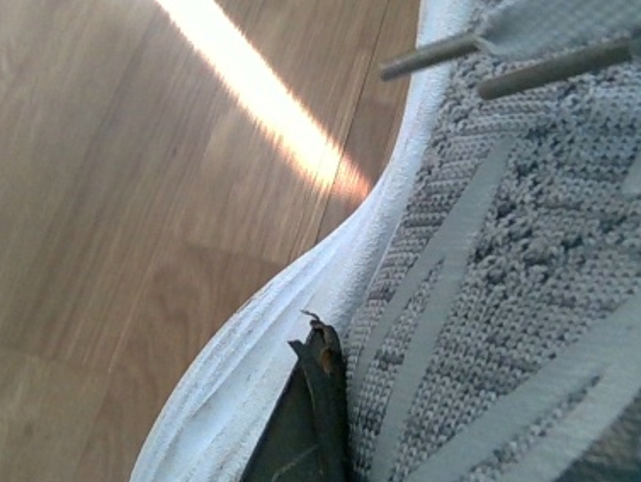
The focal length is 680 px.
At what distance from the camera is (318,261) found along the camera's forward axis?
12.7cm

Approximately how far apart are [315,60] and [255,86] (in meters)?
0.062

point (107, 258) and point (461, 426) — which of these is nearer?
point (461, 426)

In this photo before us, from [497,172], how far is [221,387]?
64mm

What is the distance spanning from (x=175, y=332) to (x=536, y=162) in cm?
48.7

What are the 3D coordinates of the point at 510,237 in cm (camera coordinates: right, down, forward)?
(2.2, 0.0, 8.2)

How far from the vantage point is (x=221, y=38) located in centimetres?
64.9

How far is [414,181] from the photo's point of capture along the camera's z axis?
0.101 metres

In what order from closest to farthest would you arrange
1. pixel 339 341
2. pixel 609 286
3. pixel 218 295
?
pixel 609 286 → pixel 339 341 → pixel 218 295

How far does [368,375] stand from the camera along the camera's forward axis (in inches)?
3.37

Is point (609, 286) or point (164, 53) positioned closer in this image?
point (609, 286)

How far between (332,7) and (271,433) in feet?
2.086

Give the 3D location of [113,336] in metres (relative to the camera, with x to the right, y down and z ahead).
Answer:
(-0.167, 0.076, 0.542)

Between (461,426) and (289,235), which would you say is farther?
(289,235)

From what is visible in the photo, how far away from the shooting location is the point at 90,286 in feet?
1.829

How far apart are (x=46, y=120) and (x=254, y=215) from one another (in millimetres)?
225

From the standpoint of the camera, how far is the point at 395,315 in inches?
3.49

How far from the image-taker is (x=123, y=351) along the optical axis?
0.537 m

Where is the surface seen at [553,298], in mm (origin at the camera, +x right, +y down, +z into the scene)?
(25, 6, 74)

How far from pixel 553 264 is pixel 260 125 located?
55.2 centimetres

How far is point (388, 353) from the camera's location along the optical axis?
0.086m

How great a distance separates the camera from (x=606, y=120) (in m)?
0.080

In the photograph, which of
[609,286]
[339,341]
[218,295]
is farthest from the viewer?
[218,295]
